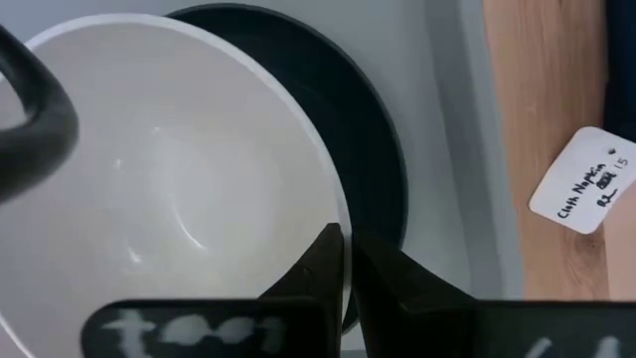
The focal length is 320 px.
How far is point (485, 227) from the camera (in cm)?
16.6
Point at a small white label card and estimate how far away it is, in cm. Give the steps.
Pixel: (590, 174)
Edges: (558, 157), (615, 201)
Span in the image = √((615 − 558)² + (201 − 157)²) = 72 px
Actual span ≈ 3.5 cm
Distance = focal length × actual span ÷ span in the image = 320 × 3.5 ÷ 72 = 15.6 cm
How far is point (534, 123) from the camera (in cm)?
16.4
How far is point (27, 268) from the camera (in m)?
0.133
